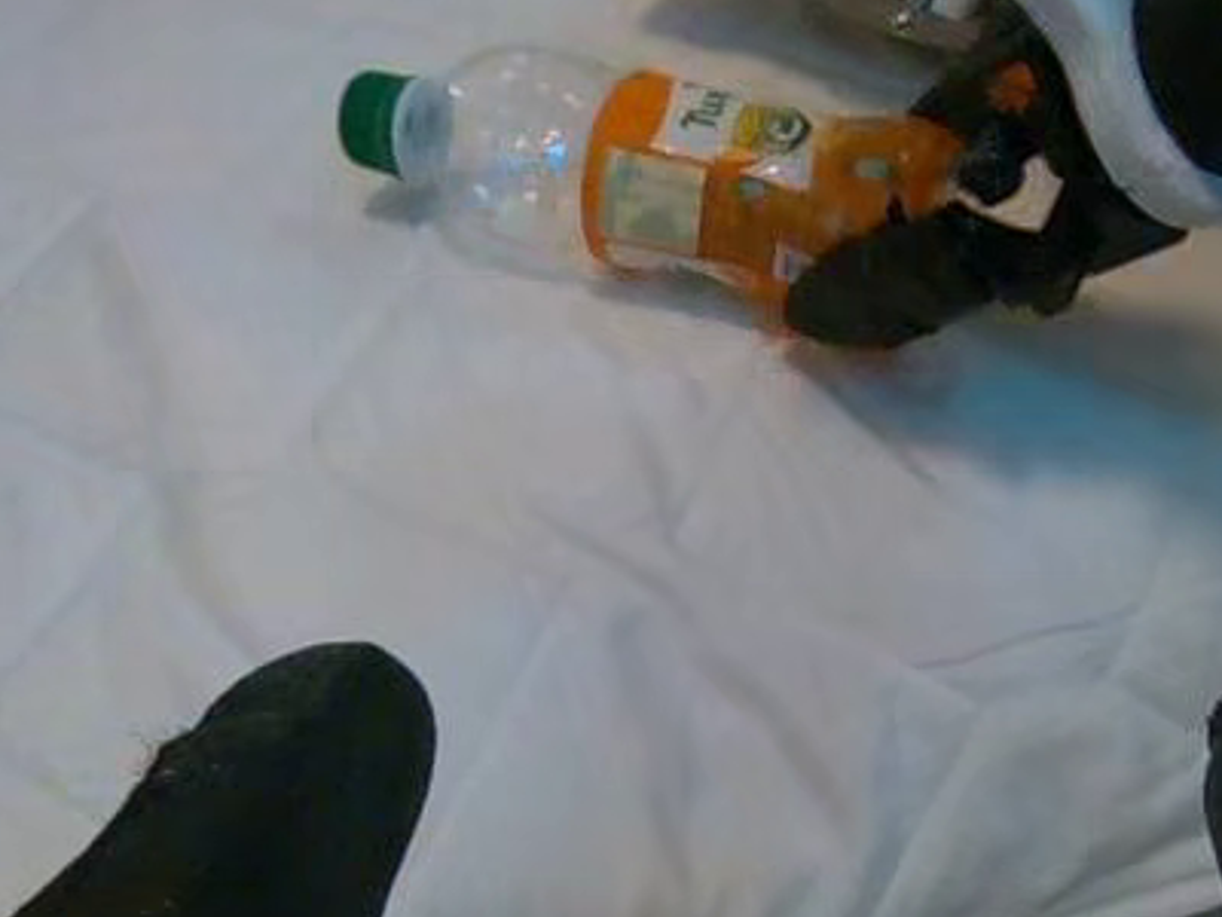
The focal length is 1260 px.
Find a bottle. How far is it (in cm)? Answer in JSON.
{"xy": [557, 160], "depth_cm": 35.3}
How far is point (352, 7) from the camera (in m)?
0.455
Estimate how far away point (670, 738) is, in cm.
31.3
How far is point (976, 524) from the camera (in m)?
0.332
